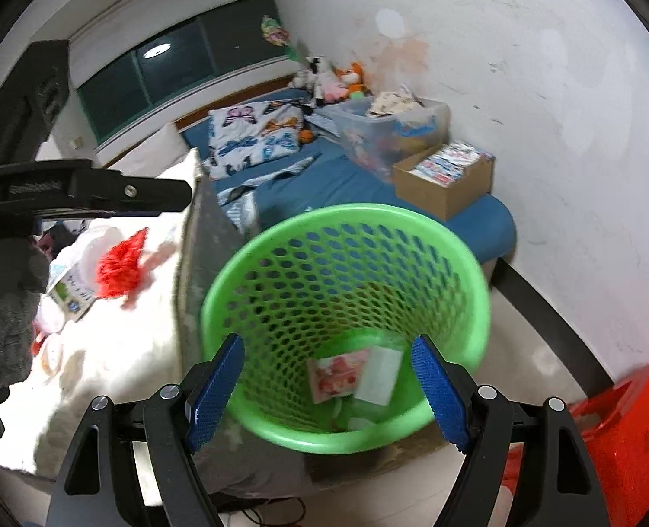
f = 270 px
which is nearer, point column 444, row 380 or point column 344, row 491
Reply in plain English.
Depth-wise, of point column 444, row 380 and point column 344, row 491, the nearer is point column 444, row 380.

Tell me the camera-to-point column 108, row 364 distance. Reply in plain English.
From where the picture was taken, point column 108, row 364 is about 18.4 cm away.

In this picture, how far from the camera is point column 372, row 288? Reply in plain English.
Point column 372, row 288 has a depth from the camera of 38.5 cm.

